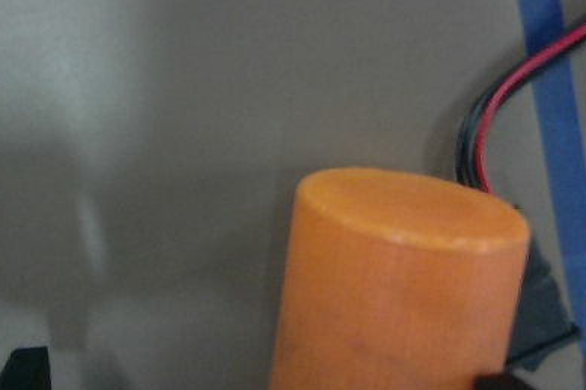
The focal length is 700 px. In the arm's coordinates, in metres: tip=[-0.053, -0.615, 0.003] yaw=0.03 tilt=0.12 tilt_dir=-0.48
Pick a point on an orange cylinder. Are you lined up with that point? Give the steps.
Orange cylinder: at (404, 264)
Where the gripper would land: (257, 359)
Gap right in the image ≈ 0.019 m
Gap up in the image ≈ 0.036 m
Image right, in the arm's axes = (cos(yaw), sin(yaw)) = (cos(0.03), sin(0.03)) = (1.000, 0.030)
Image up, in the arm's axes = (-sin(yaw), cos(yaw)) = (-0.030, 1.000)
Move = gap right × image right + gap up × image up = 0.019 × (1.000, 0.030) + 0.036 × (-0.030, 1.000) = (0.018, 0.037) m
New position = tip + move = (-0.053, -0.615) + (0.018, 0.037) = (-0.035, -0.578) m
Distance to move = √(0.018² + 0.037²) = 0.041 m
Lined up (within 0.02 m)? 0.041 ≥ 0.02, so no
